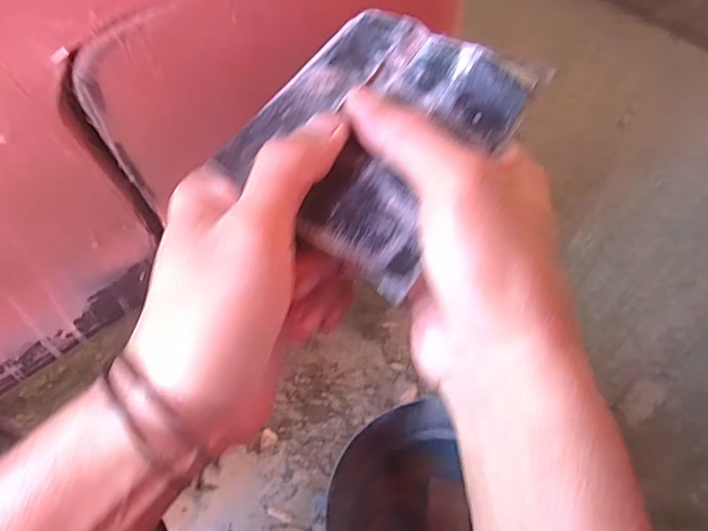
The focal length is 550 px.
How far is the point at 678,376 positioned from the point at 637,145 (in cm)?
52.1

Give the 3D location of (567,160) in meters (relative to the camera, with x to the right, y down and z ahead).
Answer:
(0.450, -0.220, 1.154)

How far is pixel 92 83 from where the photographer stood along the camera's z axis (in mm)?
246

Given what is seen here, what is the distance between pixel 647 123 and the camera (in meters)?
1.19

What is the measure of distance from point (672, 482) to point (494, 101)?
0.75 metres

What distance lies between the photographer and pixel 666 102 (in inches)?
48.31

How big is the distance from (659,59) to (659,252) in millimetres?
574

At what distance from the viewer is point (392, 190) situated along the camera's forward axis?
0.23 m

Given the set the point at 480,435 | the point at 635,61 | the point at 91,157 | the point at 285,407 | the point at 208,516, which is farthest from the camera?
the point at 635,61

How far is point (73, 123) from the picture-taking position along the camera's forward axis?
25.9 cm

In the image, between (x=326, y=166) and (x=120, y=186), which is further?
(x=120, y=186)

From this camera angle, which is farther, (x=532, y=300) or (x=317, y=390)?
(x=317, y=390)

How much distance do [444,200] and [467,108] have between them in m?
0.07

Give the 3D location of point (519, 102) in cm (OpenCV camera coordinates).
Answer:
(7.5, -7.4, 24.8)

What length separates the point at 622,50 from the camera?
1.32 meters

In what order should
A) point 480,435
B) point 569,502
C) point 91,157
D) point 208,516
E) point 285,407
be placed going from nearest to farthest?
point 569,502
point 480,435
point 91,157
point 208,516
point 285,407

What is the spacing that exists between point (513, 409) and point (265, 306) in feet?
0.31

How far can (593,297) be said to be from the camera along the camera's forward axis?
955 millimetres

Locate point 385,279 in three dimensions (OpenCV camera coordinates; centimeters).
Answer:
(1.2, 0.5, 21.1)

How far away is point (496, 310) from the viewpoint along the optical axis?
19.3 centimetres

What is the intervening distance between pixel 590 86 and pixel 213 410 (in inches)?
51.73

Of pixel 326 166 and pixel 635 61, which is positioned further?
pixel 635 61

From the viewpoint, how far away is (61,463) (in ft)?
0.62
